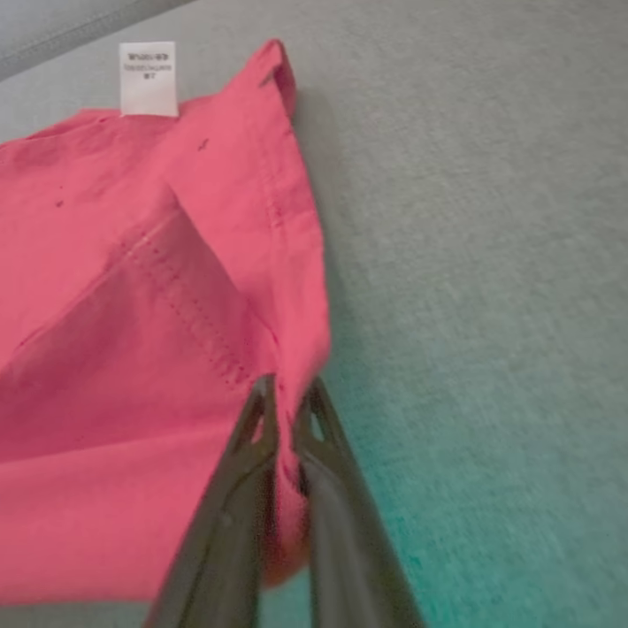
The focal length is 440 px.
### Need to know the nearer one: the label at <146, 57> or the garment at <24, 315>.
garment

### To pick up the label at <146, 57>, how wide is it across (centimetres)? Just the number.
2.6

